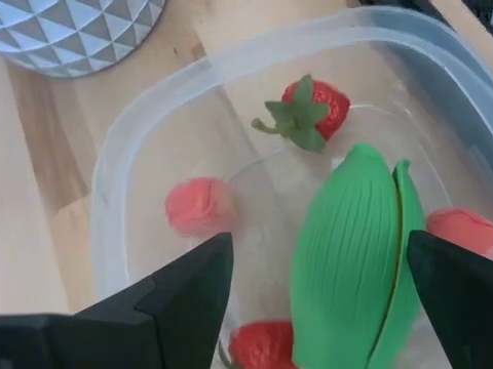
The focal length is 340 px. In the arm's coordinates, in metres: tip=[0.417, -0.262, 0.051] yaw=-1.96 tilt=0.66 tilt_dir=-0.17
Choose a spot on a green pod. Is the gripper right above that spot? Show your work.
Green pod: pixel (355, 255)
Where the gripper would land: (323, 245)
Gap right in the picture ≈ 0.011 m
Gap up in the picture ≈ -0.004 m
Picture right, in the arm's axes = (cos(yaw), sin(yaw)) = (cos(-1.96), sin(-1.96)) = (-0.379, -0.925)
Picture up, in the arm's axes = (-sin(yaw), cos(yaw)) = (0.925, -0.379)
Move = gap right × picture right + gap up × picture up = 0.011 × (-0.379, -0.925) + (-0.004) × (0.925, -0.379) = (-0.008, -0.009) m
Target = tip + move = (0.417, -0.262) + (-0.008, -0.009) = (0.409, -0.271) m
Distance to move = √((-0.008)² + (-0.009)²) = 0.012 m
Lined up (within 0.02 m)? 0.012 < 0.02, so yes
